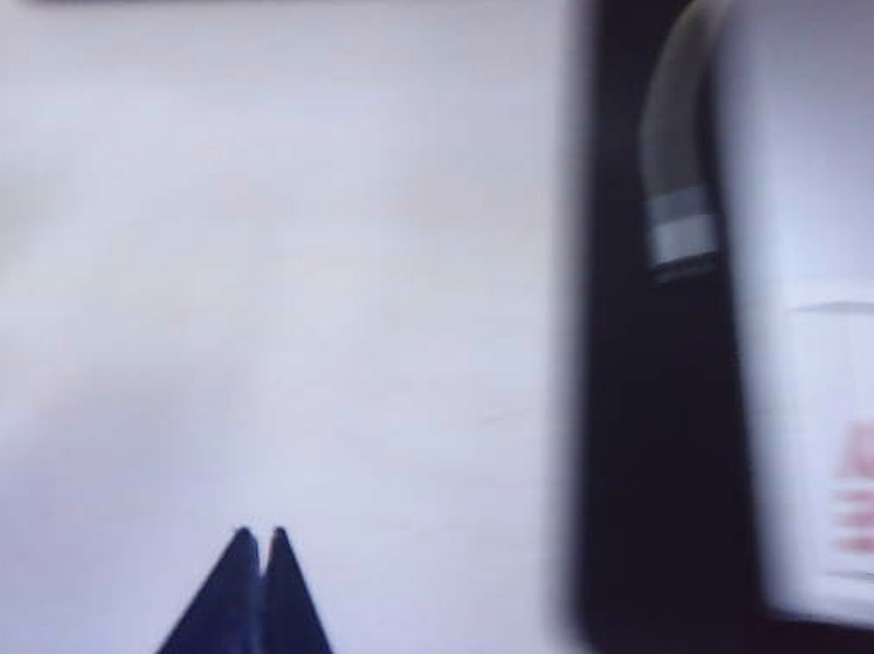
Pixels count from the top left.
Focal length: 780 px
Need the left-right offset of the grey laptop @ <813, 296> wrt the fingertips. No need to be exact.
My estimate is 15 cm right.
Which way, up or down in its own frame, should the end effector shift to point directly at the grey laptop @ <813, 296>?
Move the gripper down.
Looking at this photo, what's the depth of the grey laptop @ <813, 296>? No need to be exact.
Somewhere near 24 cm.
